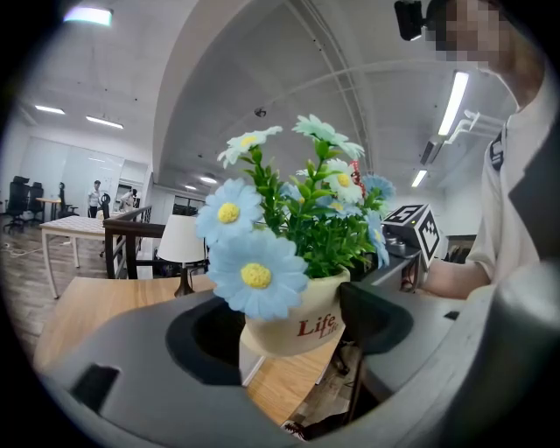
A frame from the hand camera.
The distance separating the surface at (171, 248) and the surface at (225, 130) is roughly 3.63 metres.
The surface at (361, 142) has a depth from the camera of 2.61 metres.
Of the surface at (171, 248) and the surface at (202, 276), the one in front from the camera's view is the surface at (171, 248).
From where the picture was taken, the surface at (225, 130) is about 2.83 metres away.
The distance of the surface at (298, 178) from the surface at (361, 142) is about 2.97 metres.
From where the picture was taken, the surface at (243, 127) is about 2.75 metres away.
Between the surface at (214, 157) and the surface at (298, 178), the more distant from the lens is the surface at (298, 178).
